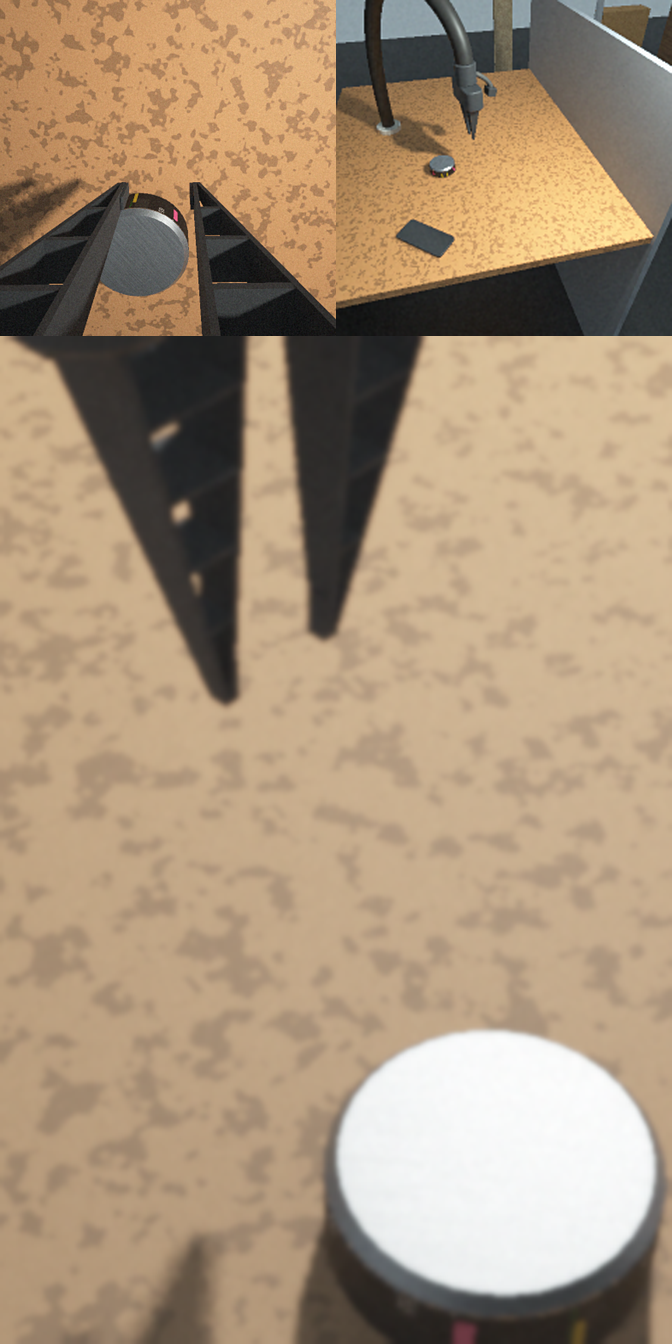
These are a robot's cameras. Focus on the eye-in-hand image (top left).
(1) Robot, is the can under 8 cm from your finger tips? Answer yes or no.
Solution: No.
